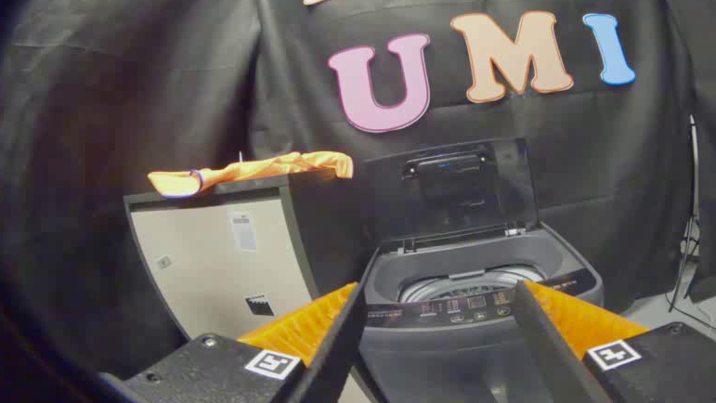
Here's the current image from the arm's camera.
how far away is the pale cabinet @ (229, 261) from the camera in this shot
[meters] Roughly 0.427 m from the viewpoint.
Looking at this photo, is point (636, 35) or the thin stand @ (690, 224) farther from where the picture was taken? Probably the thin stand @ (690, 224).
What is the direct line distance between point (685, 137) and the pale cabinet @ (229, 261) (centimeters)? It's about 139.8 cm.
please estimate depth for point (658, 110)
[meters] The depth is 0.593 m.
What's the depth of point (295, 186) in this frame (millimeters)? Approximately 394 mm.
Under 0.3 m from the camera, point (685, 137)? No
